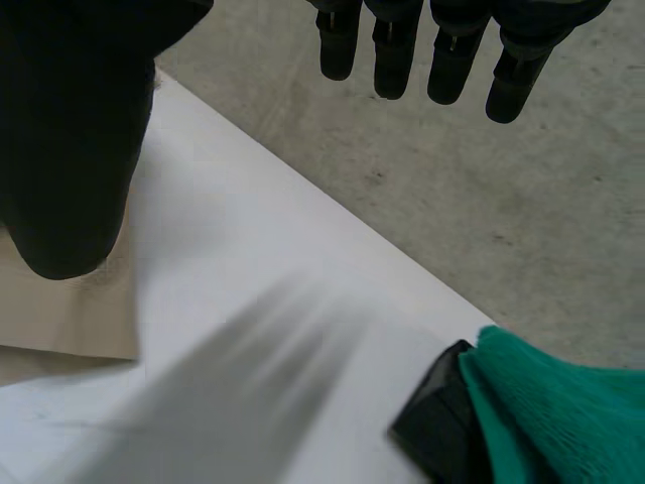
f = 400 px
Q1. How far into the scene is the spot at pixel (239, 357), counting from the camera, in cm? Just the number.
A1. 28.8

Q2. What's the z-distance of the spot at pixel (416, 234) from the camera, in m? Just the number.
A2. 0.630

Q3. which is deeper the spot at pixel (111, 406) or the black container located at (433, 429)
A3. black container located at (433, 429)

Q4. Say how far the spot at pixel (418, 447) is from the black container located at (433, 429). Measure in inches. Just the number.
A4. 0.7

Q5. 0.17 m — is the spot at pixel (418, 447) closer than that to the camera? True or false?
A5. False

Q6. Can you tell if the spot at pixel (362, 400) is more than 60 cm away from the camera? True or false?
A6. False

